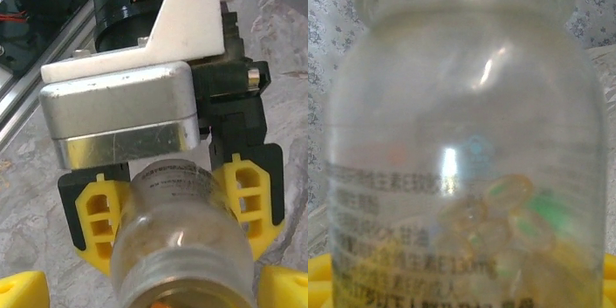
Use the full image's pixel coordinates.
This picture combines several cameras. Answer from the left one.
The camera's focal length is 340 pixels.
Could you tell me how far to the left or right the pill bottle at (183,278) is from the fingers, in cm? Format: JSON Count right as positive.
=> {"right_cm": 0.7}
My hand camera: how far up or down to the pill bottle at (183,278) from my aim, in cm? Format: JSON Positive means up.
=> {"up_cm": 0.9}
